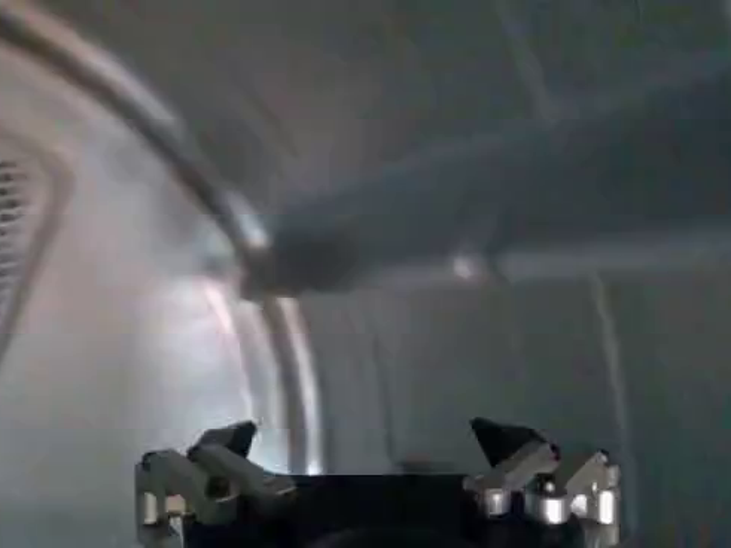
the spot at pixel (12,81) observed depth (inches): 10.1
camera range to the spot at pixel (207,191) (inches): 12.5
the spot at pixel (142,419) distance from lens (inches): 12.4
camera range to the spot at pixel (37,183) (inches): 10.7
